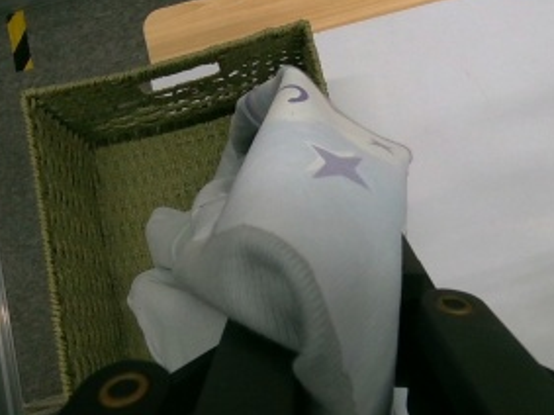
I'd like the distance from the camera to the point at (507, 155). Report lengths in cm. Approx. 45 centimeters
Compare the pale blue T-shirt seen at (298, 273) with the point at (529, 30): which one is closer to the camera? The pale blue T-shirt seen at (298, 273)
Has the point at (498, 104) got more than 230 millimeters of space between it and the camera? Yes
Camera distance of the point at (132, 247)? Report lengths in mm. Approx. 449 millimeters
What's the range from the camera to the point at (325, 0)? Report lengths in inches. Approx. 20 inches
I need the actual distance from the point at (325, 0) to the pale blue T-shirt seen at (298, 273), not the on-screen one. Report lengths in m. Approx. 0.52 meters
